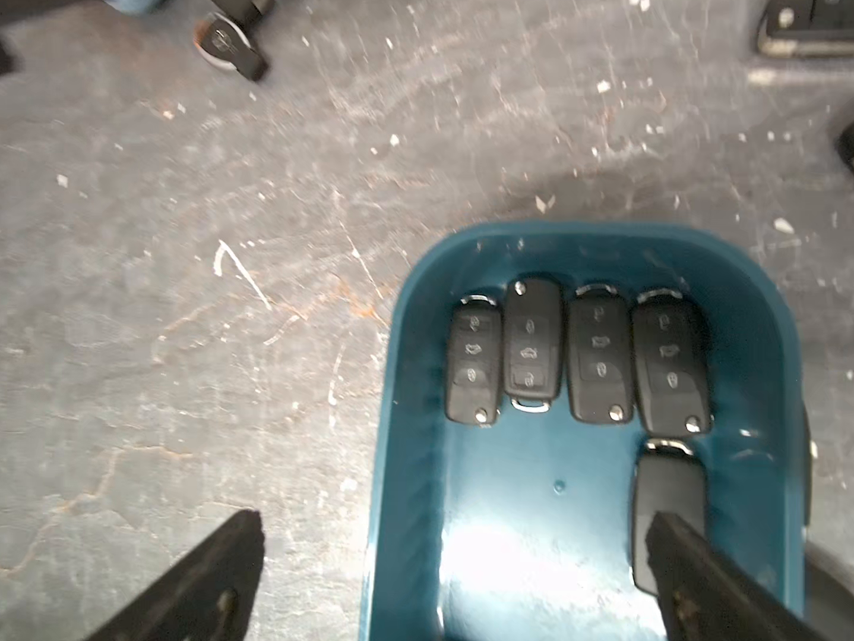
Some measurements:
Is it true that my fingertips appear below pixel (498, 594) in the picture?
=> No.
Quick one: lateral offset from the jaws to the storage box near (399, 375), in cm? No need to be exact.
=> Left by 3 cm.
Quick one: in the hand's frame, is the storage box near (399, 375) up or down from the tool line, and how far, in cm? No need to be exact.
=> Down by 3 cm.
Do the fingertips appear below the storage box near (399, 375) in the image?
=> Yes.
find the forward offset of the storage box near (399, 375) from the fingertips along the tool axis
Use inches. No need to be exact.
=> 4 in.
